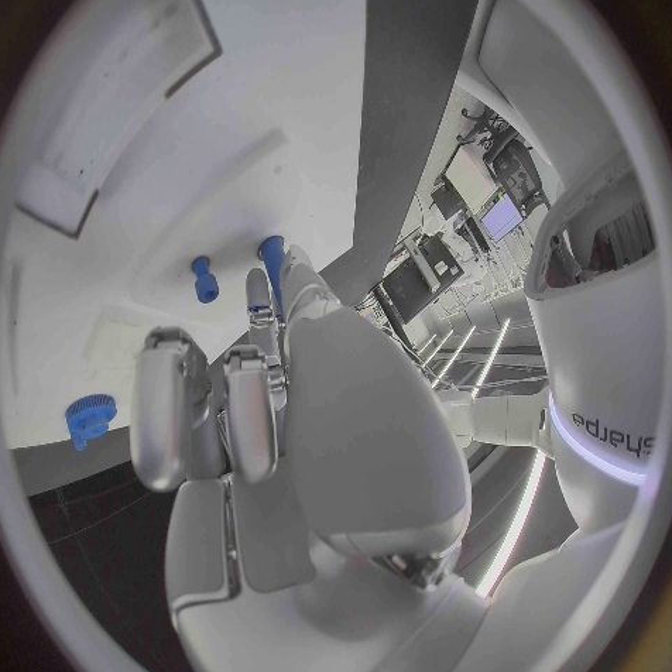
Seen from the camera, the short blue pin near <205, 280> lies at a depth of 0.091 meters.
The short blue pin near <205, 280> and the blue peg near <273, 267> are 0.045 meters apart.
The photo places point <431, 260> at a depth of 1.245 meters.
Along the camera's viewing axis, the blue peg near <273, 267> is 0.120 meters out.
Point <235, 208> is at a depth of 0.085 meters.
